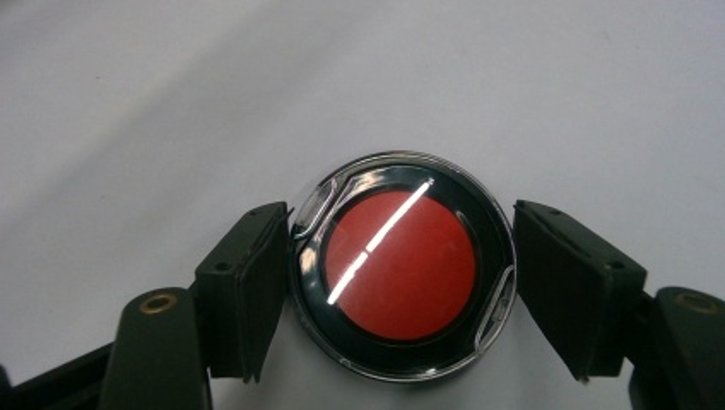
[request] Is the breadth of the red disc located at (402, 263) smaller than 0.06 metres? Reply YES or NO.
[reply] YES.
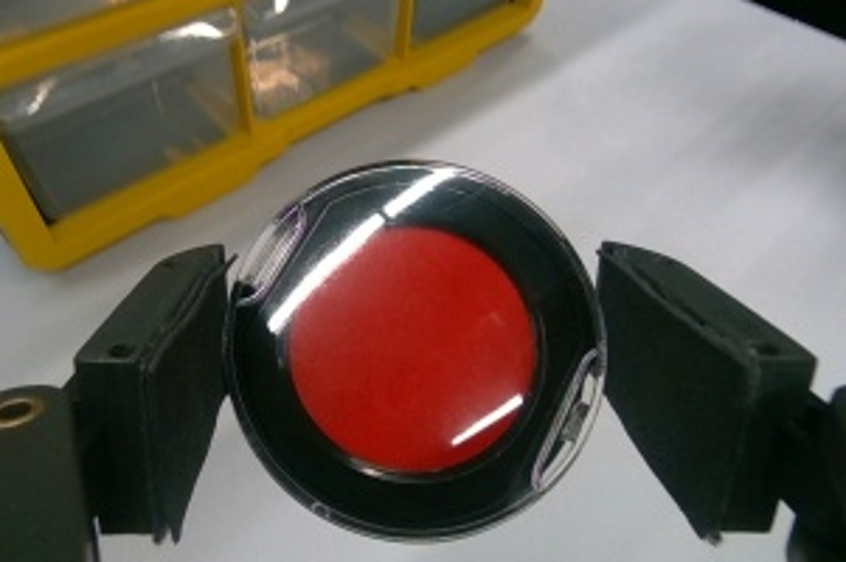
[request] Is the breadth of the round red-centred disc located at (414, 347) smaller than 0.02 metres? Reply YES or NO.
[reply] NO.
